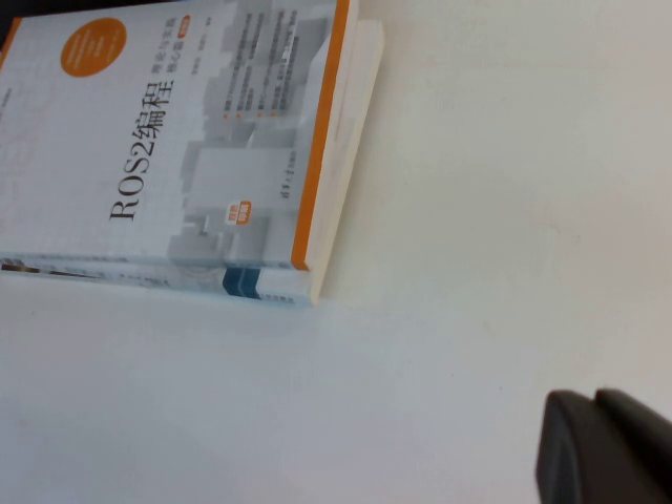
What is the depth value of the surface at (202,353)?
Measured from the camera, the surface at (202,353) is 37 cm away.
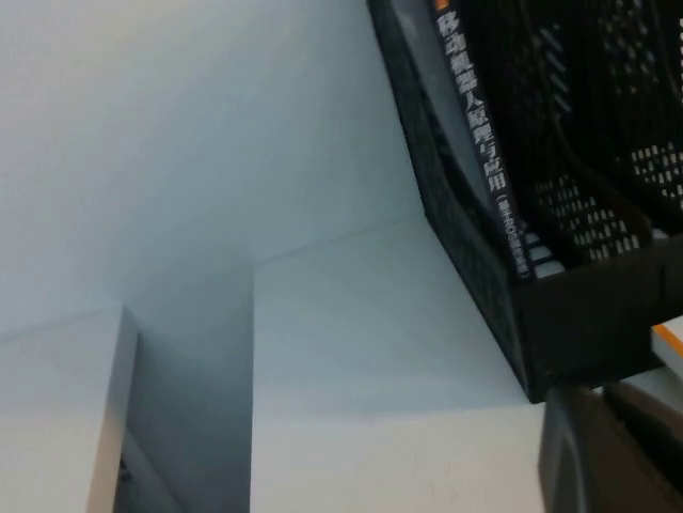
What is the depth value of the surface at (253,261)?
Measured from the camera, the surface at (253,261) is 66 cm away.
